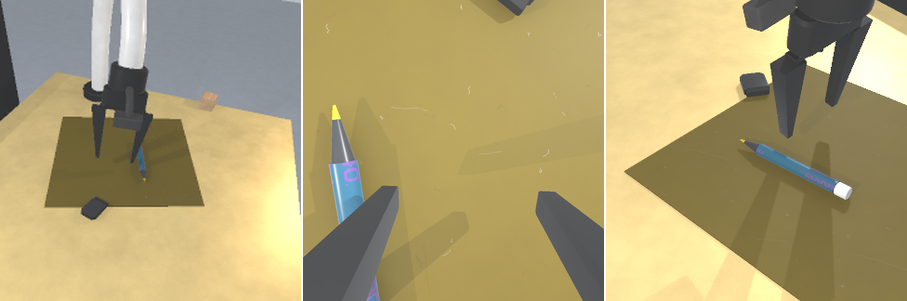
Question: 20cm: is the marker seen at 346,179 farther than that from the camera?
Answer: nope

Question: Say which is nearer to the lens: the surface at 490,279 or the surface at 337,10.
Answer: That would be the surface at 337,10.

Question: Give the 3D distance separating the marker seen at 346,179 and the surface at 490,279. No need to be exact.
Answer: My estimate is 10cm.

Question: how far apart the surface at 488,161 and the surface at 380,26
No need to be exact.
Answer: The distance is about 9cm.

